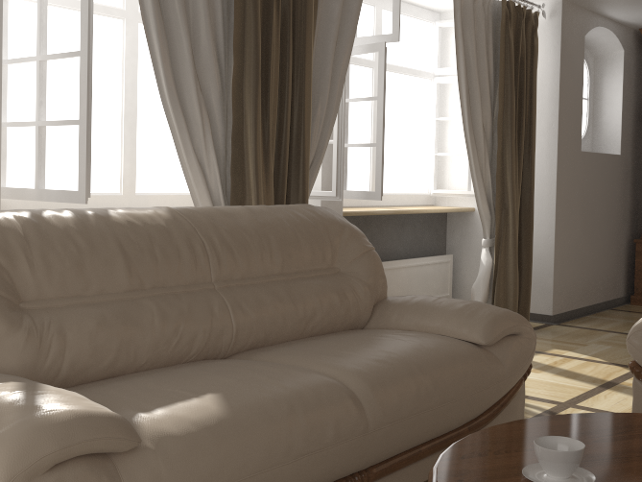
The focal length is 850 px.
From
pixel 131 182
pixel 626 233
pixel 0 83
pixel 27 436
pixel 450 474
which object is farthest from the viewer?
pixel 626 233

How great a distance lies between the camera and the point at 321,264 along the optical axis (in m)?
3.10

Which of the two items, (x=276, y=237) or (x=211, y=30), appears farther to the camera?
(x=211, y=30)

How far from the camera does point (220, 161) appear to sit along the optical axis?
377 cm

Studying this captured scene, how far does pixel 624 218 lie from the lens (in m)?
6.99

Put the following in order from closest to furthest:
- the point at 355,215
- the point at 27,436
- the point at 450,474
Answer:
the point at 27,436 < the point at 450,474 < the point at 355,215

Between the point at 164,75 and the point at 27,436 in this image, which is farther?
the point at 164,75

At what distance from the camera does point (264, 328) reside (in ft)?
9.01

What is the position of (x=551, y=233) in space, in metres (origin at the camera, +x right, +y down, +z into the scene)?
(1.64, -0.05, 5.99)

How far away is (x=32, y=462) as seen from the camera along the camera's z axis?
1571 mm

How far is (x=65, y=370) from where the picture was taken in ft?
7.22

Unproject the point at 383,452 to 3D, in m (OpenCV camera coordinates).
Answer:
(0.17, 0.58, 2.38)

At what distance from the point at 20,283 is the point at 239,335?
705mm

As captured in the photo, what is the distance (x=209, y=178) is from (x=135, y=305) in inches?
53.4

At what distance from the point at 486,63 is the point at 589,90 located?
185cm

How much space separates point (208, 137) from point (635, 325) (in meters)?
1.88

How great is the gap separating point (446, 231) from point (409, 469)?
4121 millimetres

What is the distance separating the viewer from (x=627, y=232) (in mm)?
7059

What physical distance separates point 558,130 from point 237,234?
3.72 metres

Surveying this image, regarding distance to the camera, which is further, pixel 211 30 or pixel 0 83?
pixel 211 30

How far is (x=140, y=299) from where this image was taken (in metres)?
2.45

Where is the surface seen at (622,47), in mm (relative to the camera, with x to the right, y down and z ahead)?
(2454, -1574, 6761)

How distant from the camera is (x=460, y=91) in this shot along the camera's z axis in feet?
17.2
